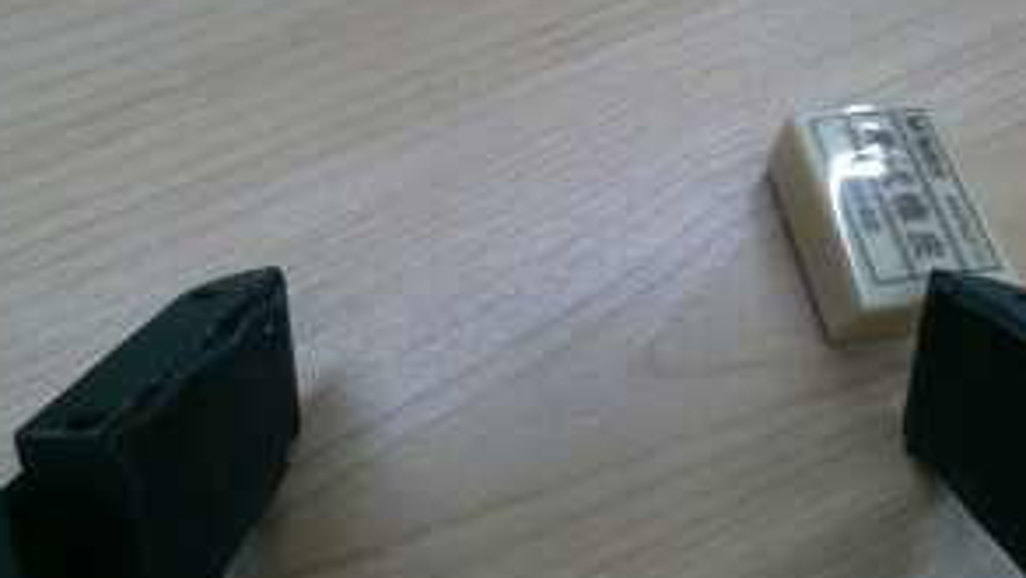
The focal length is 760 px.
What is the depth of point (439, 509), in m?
0.097
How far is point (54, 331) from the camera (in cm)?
10.8
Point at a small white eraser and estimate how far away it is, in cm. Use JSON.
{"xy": [887, 222], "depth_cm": 10.2}
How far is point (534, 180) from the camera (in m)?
0.120
